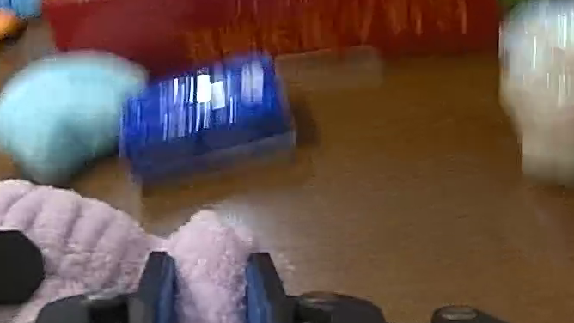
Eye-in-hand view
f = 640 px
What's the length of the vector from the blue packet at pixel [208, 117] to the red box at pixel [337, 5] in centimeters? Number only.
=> 9.3
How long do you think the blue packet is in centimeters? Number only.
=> 7.4
